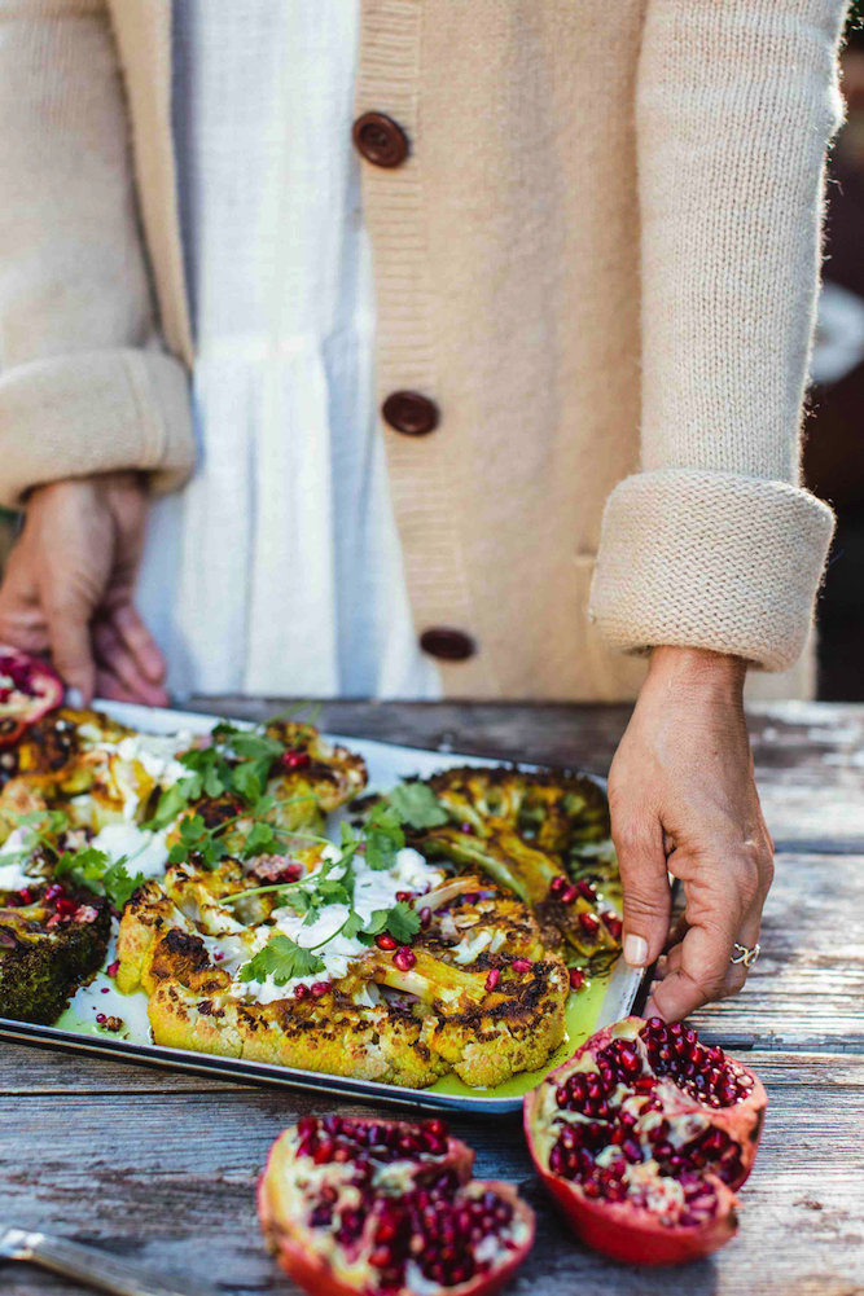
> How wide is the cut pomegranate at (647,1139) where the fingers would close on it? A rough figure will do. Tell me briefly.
Looks like 0.08 m.
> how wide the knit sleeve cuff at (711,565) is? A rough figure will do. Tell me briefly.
About 0.10 m, judging by the image.
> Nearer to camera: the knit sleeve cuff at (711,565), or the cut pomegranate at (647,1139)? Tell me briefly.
Should be the cut pomegranate.
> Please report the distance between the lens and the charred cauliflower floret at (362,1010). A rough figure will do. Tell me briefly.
About 0.60 m.
